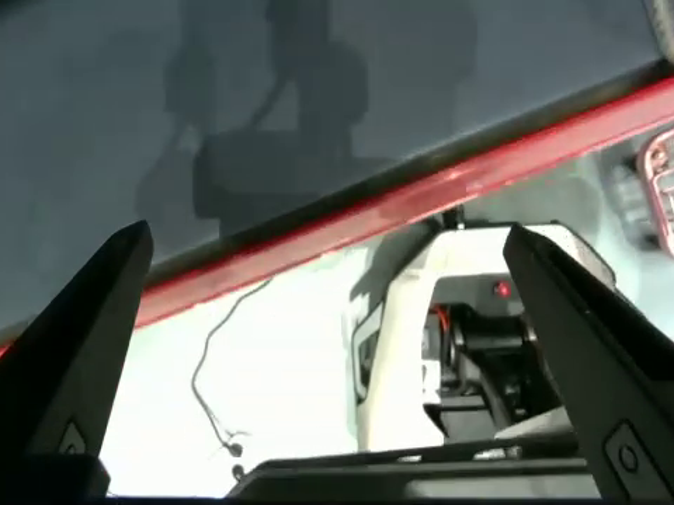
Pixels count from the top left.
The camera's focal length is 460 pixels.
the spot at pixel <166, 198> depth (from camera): 209 mm.
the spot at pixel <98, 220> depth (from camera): 210 mm.
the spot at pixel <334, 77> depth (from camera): 203 mm.
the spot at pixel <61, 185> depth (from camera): 208 mm.
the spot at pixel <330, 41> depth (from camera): 201 mm.
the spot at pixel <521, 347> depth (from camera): 933 mm.
